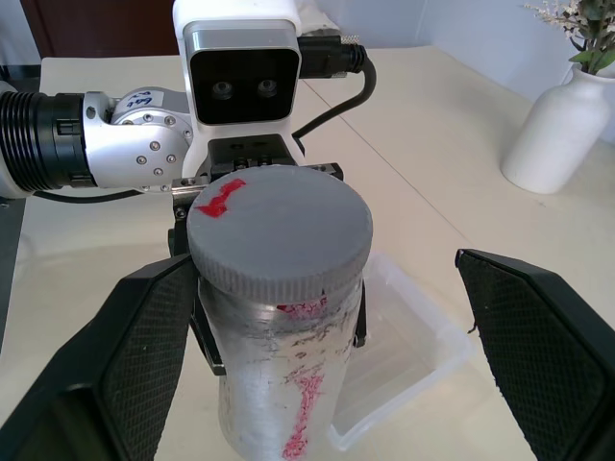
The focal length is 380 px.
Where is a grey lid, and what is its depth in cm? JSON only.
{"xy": [289, 239], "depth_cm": 8.9}
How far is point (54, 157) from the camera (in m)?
0.204
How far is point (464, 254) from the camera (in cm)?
10.0
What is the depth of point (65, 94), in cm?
21.2
